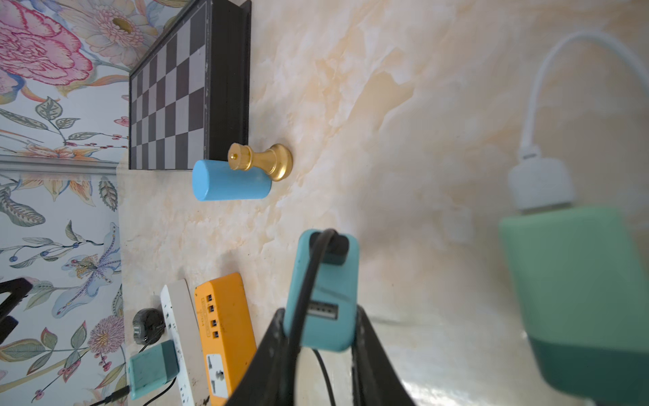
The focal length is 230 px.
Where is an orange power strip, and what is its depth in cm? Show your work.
Pixel: (219, 296)
Endpoints: (201, 343), (253, 335)
Apparent span = √((253 − 201)² + (343 − 335)²) = 53 px
Real span ≈ 5.4 cm
Depth = focal length × real span ÷ apparent span = 230 × 5.4 ÷ 53 = 23.4 cm
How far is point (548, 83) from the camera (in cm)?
9.2
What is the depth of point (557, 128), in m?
0.090
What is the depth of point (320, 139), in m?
0.169
